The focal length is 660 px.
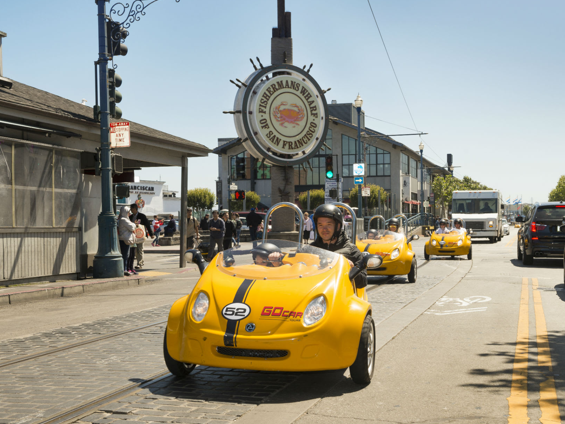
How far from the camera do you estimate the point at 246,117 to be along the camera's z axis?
85.5 feet

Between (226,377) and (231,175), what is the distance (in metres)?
66.5

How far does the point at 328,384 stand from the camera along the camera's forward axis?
5.40 metres

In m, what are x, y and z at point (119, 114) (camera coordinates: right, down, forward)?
(-3.87, -2.30, 15.69)

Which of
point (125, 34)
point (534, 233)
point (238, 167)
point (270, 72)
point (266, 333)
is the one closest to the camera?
point (266, 333)

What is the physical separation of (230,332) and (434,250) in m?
16.6

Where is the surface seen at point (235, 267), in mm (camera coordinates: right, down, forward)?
(-409, 483, 5684)

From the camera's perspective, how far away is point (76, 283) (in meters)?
13.7

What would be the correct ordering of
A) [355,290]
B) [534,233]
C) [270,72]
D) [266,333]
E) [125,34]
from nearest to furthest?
1. [266,333]
2. [355,290]
3. [125,34]
4. [534,233]
5. [270,72]

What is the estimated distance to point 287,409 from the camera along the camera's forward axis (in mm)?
4596

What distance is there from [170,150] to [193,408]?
598 inches

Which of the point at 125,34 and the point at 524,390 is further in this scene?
the point at 125,34

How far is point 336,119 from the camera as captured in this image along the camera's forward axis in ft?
91.5

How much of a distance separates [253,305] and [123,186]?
38.2 ft

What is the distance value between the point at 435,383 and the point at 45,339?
180 inches

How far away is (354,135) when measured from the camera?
70640 millimetres

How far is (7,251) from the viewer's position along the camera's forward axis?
13146mm

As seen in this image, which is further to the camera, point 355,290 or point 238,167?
point 238,167

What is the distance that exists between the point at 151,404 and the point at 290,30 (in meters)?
24.3

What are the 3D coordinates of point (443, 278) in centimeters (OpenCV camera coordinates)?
(361, 148, 1474)

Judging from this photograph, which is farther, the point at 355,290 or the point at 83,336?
the point at 83,336

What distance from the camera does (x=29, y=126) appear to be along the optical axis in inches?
528

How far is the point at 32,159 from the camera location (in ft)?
45.9
